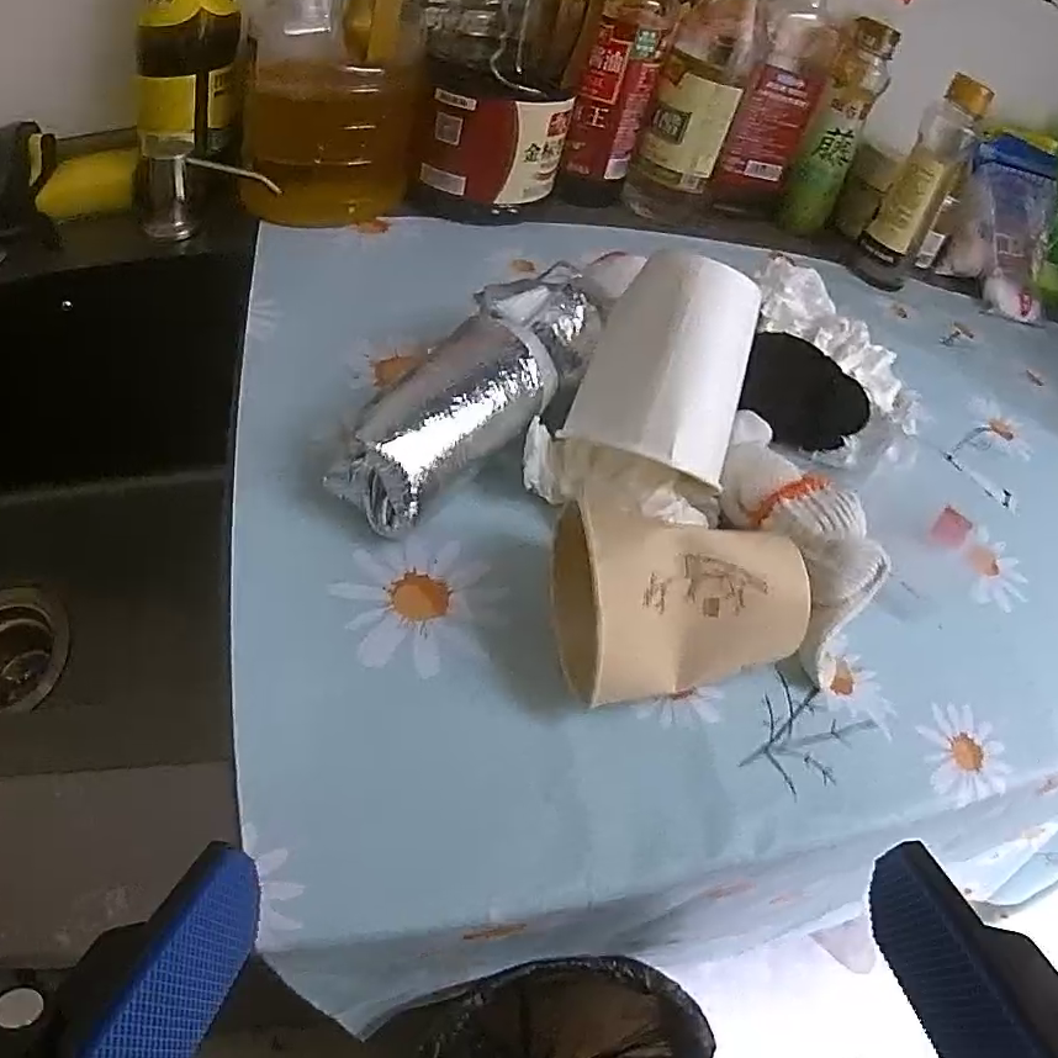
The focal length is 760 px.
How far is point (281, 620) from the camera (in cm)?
26.8
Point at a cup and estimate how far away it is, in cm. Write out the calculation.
Location: (659, 609)
Endpoints: (553, 602), (809, 602)
Apparent size = 809 - 553 = 256 px
Real size ≈ 9.6 cm
Distance = focal length * real size / apparent size = 760 * 9.6 / 256 = 28.5 cm
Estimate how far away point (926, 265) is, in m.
0.59
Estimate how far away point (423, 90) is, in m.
0.38
